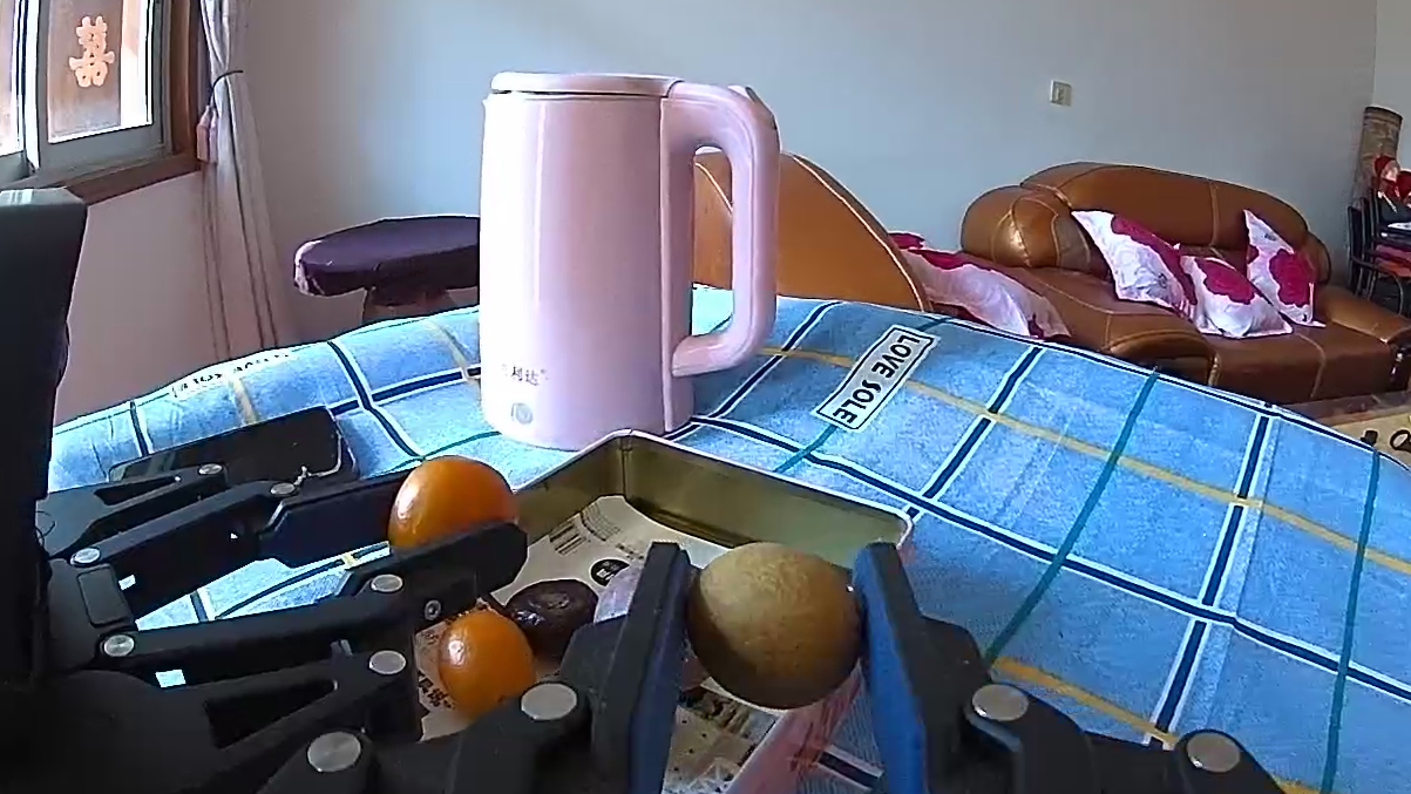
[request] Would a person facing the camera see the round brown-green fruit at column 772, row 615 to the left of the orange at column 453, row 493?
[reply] yes
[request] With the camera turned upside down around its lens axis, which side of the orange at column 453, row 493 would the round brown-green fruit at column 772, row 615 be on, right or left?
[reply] left
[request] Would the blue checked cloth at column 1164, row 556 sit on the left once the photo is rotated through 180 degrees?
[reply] yes
